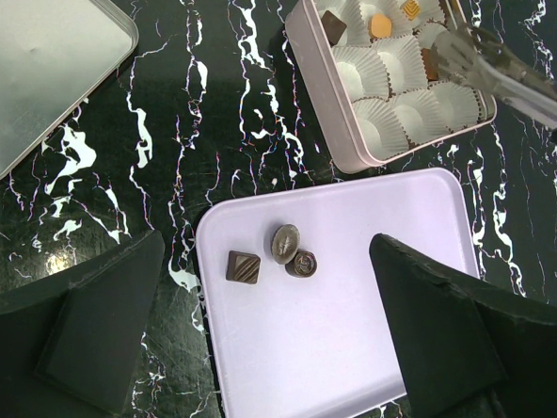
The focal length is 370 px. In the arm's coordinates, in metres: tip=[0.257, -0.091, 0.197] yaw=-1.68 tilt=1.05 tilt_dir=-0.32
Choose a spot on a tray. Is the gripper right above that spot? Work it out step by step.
Tray: at (304, 346)
Going straight down, the gripper lands at: (197, 246)
Offset right in the image: about 0.105 m
Offset up in the image: about -0.092 m
Image right, in the arm's axes = (cos(yaw), sin(yaw)) = (cos(-1.68), sin(-1.68)) = (-0.109, -0.994)
Image up, in the arm's axes = (-sin(yaw), cos(yaw)) = (0.994, -0.109)
Move = offset right * image right + offset up * image up = 0.105 * (-0.109, -0.994) + (-0.092) * (0.994, -0.109) = (-0.103, -0.094) m
New position = tip + move = (0.257, -0.091) + (-0.103, -0.094) = (0.154, -0.185) m
Length of the move = sqrt((-0.103)^2 + (-0.094)^2) = 0.139 m
Lined up (within 0.02 m)? 0.139 >= 0.02, so no
